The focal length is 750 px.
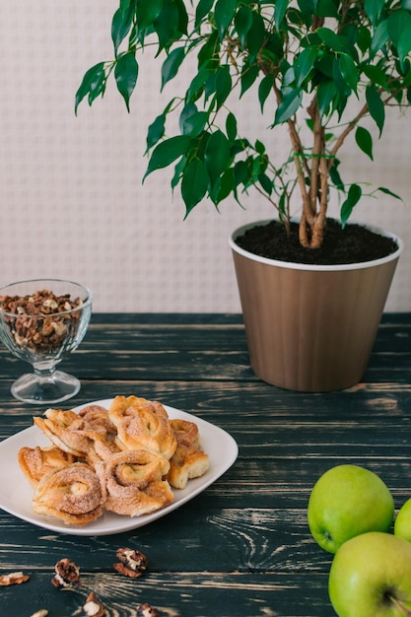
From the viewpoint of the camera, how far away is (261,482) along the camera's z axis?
100cm

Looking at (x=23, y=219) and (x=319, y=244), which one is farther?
(x=23, y=219)

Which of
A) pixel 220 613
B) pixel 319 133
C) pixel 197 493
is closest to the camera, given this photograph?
pixel 220 613

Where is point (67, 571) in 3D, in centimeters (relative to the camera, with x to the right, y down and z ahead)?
(-15, 28, 81)

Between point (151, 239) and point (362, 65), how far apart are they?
70cm

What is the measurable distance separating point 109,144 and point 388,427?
77 cm

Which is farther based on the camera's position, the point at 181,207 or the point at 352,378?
the point at 181,207

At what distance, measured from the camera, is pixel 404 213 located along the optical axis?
1.52m

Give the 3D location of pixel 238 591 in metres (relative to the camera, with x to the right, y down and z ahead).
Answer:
(0.03, 0.30, 0.80)

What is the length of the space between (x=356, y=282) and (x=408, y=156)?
0.44 m

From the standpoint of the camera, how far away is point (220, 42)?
912 millimetres

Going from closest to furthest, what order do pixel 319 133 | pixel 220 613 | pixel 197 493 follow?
pixel 220 613
pixel 197 493
pixel 319 133

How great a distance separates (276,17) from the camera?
88cm

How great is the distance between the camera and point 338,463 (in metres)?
1.04

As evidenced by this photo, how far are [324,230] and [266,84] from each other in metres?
0.30

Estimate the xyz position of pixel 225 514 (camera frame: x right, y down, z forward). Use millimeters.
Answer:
(24, 255, 929)

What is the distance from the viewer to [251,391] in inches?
49.2

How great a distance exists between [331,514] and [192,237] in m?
0.82

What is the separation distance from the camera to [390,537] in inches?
29.1

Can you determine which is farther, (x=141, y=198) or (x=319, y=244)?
(x=141, y=198)

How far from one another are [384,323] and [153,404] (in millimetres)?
681

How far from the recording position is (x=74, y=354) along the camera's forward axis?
140 centimetres

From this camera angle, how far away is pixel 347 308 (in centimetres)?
118
